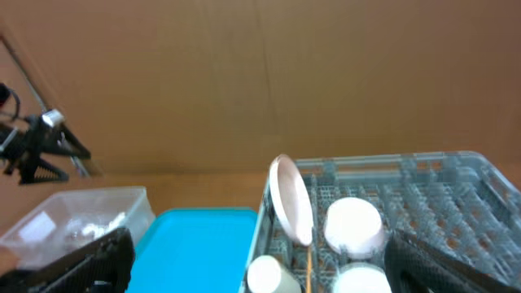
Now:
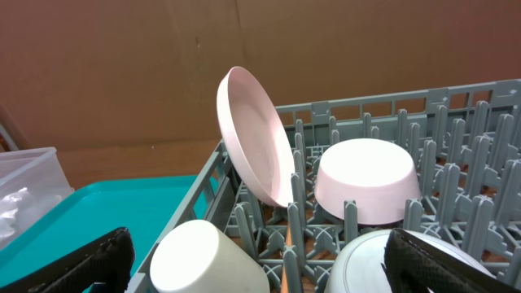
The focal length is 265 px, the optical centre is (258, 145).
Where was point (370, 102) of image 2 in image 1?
[363, 163]
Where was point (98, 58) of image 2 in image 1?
[161, 112]
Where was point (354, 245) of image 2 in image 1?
[343, 274]
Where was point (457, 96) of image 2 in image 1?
[420, 163]
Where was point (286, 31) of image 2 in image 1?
[305, 103]
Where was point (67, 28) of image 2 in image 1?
[139, 91]
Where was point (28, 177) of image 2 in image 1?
[135, 212]
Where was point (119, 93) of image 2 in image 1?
[175, 136]
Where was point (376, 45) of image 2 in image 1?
[370, 116]
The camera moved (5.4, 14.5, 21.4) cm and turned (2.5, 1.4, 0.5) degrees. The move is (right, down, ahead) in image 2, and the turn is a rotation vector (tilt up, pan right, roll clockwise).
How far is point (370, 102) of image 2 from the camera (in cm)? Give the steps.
Same point in image 1: (363, 163)
Lens distortion: small
Corrected for the turn = (363, 163) rotated by (-2.5, -1.4, -0.5) degrees = (356, 174)
Disparity in y = 174 - 102 = 72 px
Pixels from centre = 174 - 145 = 29 px
Depth = (focal length * move down - pixels from centre * move ahead) / disparity = (265 * 14.5 - 29 * 21.4) / 72 = (3842.5 - 620.6) / 72 = 3221.9 / 72 = 44.7 cm
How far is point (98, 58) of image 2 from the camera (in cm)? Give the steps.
Same point in image 1: (161, 112)
Lens distortion: small
Corrected for the turn = (161, 112) rotated by (-2.5, -1.4, -0.5) degrees = (154, 124)
Disparity in y = 124 - 58 = 66 px
Pixels from centre = 124 - 145 = -21 px
Depth = (focal length * move down - pixels from centre * move ahead) / disparity = (265 * 14.5 - (-21) * 21.4) / 66 = (3842.5 - (-449.4)) / 66 = 4291.9 / 66 = 65.0 cm
